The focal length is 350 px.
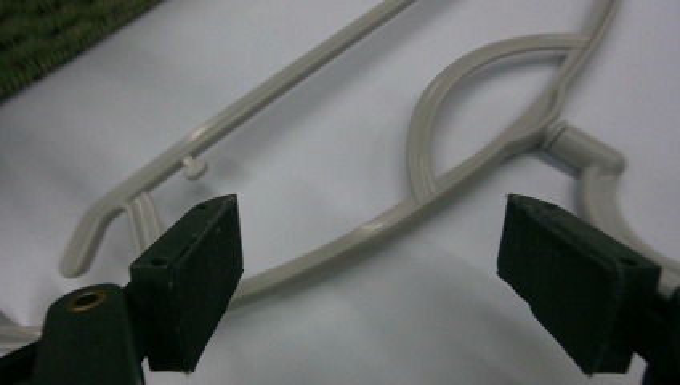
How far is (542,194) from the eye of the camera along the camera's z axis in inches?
5.12

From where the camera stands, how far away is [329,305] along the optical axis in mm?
121

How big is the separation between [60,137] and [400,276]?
0.196 metres

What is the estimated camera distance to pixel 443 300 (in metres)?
0.116

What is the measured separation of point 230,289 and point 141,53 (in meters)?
0.201

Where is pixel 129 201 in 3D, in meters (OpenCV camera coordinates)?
(-0.093, 0.004, 0.154)

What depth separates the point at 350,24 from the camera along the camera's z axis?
0.657 feet

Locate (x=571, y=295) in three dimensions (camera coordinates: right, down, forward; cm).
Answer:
(4.6, 2.1, 6.9)

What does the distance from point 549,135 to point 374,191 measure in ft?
0.246

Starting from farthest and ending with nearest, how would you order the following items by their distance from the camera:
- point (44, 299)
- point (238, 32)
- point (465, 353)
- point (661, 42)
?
point (238, 32) → point (661, 42) → point (44, 299) → point (465, 353)

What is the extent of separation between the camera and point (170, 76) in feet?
0.667

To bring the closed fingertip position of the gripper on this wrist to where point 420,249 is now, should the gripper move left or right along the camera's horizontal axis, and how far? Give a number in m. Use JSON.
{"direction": "right", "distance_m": 0.021}

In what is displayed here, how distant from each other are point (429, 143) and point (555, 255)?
0.083m

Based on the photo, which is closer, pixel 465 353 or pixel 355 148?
pixel 465 353

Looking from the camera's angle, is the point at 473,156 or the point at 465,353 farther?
the point at 473,156

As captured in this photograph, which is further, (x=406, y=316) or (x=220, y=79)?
(x=220, y=79)

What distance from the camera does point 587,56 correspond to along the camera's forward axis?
15.9 centimetres

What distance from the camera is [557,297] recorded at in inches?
2.88

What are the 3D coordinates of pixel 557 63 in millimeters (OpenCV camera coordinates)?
(102, -60, 162)

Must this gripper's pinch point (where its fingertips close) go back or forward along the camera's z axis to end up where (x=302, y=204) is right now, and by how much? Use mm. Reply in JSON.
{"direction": "forward", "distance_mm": 32}

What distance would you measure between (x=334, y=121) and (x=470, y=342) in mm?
108

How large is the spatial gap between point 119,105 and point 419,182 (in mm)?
173

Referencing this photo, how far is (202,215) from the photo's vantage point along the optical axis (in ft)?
0.267

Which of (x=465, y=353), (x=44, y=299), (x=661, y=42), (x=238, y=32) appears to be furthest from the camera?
(x=238, y=32)

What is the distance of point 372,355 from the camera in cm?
11.1

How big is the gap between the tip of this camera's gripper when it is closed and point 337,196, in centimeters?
3.3

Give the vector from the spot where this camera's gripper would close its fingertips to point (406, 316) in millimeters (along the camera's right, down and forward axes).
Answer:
(13, 35, 3)
